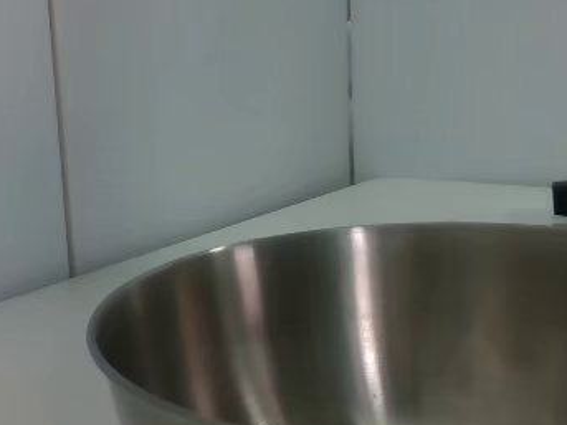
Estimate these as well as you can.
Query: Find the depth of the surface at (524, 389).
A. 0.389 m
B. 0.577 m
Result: A. 0.389 m
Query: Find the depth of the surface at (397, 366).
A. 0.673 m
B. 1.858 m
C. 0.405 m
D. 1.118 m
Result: C. 0.405 m
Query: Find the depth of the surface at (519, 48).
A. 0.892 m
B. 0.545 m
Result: A. 0.892 m
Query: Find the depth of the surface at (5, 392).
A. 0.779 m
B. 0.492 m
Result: B. 0.492 m
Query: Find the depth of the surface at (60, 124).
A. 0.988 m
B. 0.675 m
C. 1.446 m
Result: B. 0.675 m
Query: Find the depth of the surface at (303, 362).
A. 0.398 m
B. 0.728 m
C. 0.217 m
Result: A. 0.398 m
